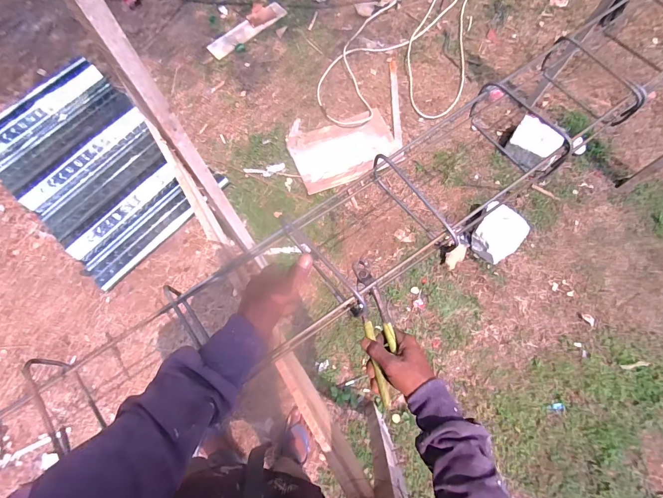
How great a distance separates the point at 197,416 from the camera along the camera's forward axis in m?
0.34

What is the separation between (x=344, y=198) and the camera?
1.55m

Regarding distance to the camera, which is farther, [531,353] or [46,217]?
[46,217]

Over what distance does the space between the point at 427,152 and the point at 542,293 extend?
788 mm

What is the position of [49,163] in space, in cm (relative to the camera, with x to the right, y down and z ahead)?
(-131.8, -39.7, 161.4)

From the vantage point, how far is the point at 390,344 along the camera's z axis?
1.674 ft

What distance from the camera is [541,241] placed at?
149.0 centimetres

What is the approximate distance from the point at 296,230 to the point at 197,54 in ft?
3.70

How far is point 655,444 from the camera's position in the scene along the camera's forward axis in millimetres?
1219

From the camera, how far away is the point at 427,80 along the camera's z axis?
5.764 feet

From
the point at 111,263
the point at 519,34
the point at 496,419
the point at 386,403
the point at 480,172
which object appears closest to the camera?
the point at 386,403

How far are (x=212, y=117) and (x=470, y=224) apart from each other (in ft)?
4.33

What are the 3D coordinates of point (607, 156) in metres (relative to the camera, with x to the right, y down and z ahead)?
(1.297, -0.434, 1.620)

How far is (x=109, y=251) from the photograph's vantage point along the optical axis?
1470mm

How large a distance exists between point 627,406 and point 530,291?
51.4cm

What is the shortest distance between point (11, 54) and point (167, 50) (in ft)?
2.59

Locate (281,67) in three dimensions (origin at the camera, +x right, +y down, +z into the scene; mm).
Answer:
(-258, -933, 1778)

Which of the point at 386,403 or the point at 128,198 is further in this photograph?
the point at 128,198

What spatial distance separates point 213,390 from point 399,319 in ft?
3.63

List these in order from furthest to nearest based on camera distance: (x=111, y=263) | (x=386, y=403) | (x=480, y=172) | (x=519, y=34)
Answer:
(x=519, y=34), (x=480, y=172), (x=111, y=263), (x=386, y=403)

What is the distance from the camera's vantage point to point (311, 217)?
1.52m

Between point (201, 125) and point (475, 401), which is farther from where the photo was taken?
point (201, 125)

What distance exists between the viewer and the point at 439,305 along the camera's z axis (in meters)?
1.39
